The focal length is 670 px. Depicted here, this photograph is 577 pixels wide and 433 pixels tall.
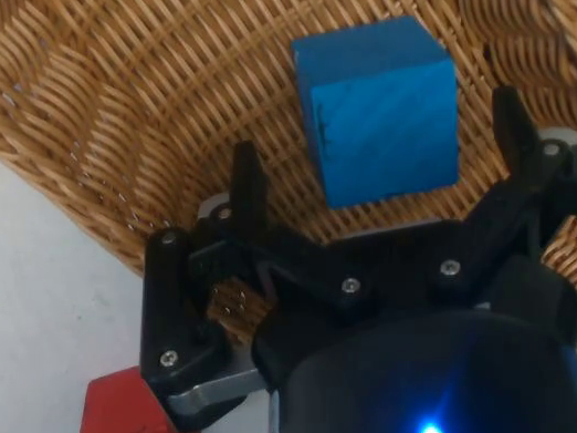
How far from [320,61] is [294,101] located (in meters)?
0.05

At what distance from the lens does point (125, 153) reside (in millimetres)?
263

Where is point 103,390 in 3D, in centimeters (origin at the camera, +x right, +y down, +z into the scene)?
(-10.3, 9.6, 37.5)

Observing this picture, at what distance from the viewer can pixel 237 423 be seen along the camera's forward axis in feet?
1.38

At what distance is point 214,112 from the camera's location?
0.926 feet

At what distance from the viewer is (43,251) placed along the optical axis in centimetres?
33.0

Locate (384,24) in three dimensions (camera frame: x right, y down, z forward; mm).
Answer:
(37, -74, 260)

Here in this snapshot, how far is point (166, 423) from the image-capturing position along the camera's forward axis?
0.34 m

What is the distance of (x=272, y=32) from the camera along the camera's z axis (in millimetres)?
266

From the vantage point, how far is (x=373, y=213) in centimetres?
31.9

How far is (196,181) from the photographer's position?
0.29 metres

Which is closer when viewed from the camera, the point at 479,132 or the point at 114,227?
the point at 114,227

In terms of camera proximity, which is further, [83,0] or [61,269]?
[61,269]

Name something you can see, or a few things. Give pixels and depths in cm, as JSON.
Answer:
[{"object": "blue cube", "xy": [380, 111], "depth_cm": 22.8}, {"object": "woven wicker basket", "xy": [103, 89], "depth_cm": 26.5}, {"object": "red cube", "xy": [130, 432], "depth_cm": 34.6}]

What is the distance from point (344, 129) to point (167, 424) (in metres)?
0.20

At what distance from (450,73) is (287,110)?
0.08 metres

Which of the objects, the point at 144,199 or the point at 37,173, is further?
the point at 144,199

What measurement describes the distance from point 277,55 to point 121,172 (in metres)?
0.08
